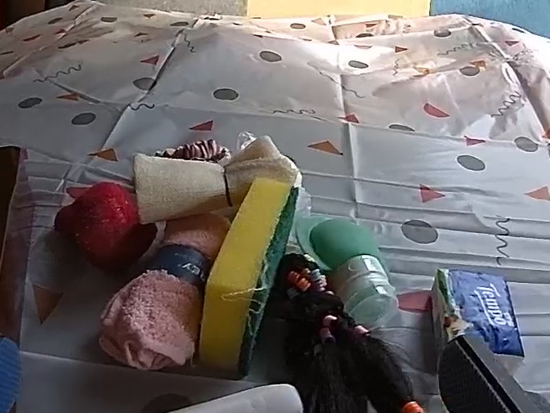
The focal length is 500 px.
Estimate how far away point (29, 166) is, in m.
0.45
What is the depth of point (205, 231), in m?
0.33
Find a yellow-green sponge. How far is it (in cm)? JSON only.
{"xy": [243, 268], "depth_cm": 25.3}
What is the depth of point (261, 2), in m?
1.01
